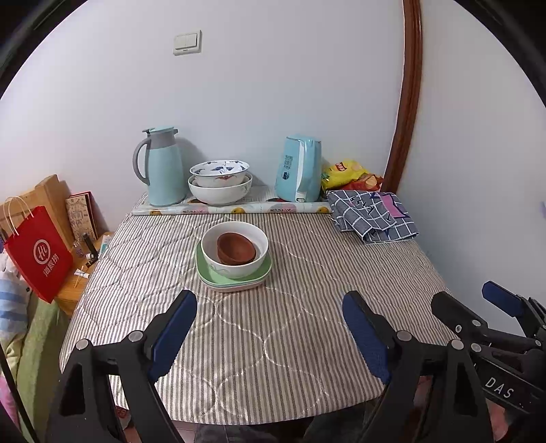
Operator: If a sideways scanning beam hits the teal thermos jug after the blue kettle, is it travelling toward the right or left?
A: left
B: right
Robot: A: left
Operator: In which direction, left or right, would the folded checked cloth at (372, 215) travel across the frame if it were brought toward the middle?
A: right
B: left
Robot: B: left
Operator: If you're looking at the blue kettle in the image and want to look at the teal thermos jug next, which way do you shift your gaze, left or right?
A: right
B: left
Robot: B: left
